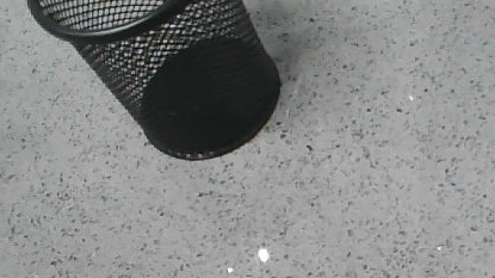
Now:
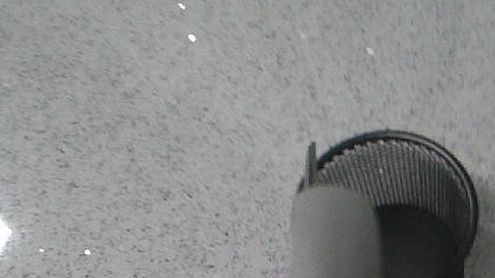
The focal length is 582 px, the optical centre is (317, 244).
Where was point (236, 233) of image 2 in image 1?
[34, 133]
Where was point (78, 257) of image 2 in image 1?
out of view
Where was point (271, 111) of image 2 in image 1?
hidden
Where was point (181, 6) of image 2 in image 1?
out of view
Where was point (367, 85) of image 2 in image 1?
out of view
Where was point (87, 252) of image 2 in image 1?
out of view
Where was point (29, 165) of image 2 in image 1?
out of view
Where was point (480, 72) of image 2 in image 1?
out of view
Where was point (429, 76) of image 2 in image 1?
out of view
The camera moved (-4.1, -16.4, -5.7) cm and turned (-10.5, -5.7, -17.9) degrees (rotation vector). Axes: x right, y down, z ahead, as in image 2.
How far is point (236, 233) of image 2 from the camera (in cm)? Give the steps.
In image 1: (34, 133)
Lens distortion: small
With the camera's turn undone = (34, 133) rotated by (10.5, 5.7, 17.9) degrees = (151, -51)
Shift in y = -51 - 233 = -284 px
Pixels from centre = -51 - 244 = -295 px
Depth = (focal length * move down - pixels from centre * move ahead) / shift = (582 * (-16.4) - (-295) * (-5.7)) / (-284) = (-9544.8 - 1681.5) / (-284) = -11226.3 / (-284) = 39.5 cm
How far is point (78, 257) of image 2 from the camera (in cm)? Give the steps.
In image 1: out of view, so can't triangulate
Depth by eye ~ 41.5 cm
